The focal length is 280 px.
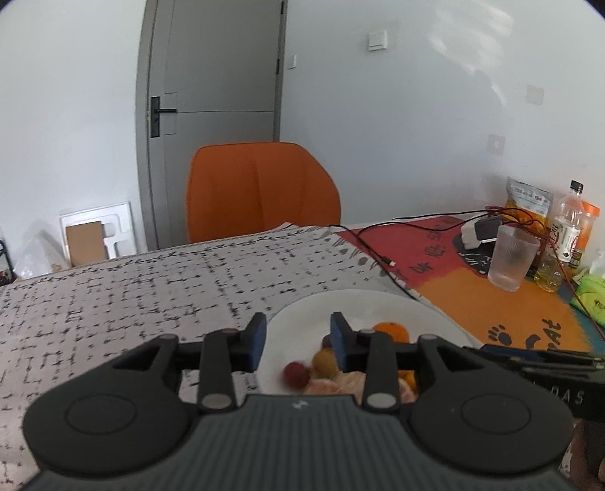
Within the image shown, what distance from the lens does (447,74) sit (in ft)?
2.198

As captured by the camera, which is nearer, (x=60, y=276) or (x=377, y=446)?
(x=377, y=446)

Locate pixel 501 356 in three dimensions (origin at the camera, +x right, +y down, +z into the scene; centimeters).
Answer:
(11.2, 5.8, 11.9)

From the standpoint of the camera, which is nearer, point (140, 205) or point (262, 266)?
point (262, 266)

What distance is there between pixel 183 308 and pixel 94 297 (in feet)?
0.478

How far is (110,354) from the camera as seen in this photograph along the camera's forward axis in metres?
0.225

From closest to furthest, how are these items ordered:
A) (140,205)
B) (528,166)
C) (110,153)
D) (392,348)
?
(392,348) < (528,166) < (110,153) < (140,205)

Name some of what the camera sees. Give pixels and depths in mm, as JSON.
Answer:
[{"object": "brownish-yellow fruit", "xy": [325, 363], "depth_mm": 227}]

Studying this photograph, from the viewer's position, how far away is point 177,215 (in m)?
1.566

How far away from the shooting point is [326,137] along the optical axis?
1296 mm

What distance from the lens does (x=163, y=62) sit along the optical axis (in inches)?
45.11

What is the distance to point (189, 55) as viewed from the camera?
1.200 metres

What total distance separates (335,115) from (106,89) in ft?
4.055

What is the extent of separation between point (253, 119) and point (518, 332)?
1687mm

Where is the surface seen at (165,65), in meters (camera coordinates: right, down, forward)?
(-0.741, -1.027, 1.162)

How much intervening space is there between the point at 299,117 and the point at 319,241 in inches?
47.82

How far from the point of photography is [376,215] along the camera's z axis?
44.01 inches

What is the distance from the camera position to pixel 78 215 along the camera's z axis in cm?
122.2
